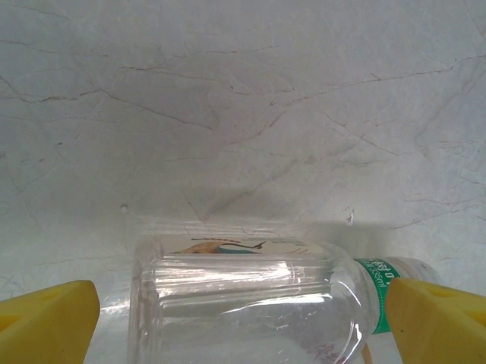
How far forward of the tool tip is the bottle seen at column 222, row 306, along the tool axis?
2.2 centimetres.
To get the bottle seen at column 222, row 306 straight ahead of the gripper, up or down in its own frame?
Down.
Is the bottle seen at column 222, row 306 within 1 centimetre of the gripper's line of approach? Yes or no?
No.
